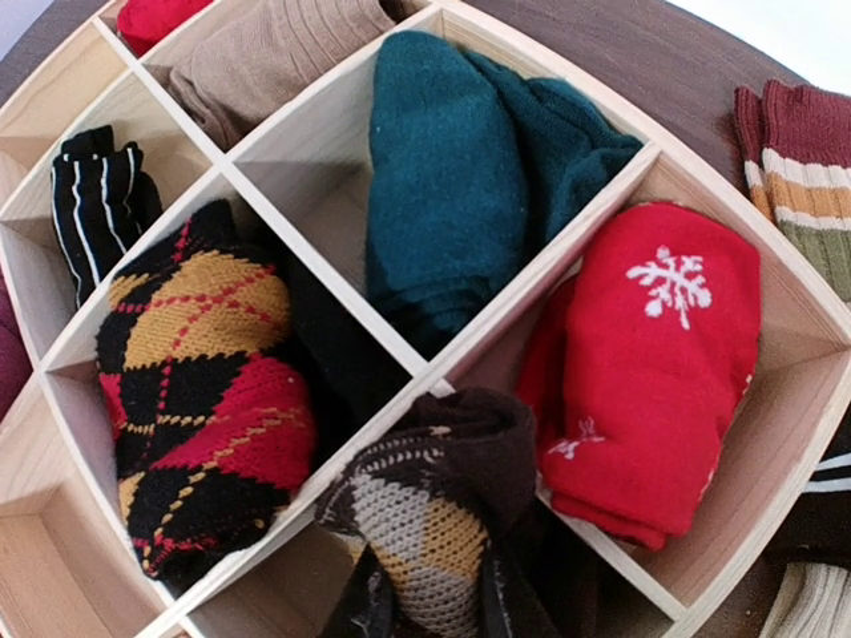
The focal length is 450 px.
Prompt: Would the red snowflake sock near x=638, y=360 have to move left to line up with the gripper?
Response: Yes.

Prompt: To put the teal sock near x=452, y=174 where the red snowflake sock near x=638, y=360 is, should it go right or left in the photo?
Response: Right.

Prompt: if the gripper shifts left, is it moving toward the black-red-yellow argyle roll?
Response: Yes.

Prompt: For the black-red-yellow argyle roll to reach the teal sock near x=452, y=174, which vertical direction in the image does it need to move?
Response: Up.

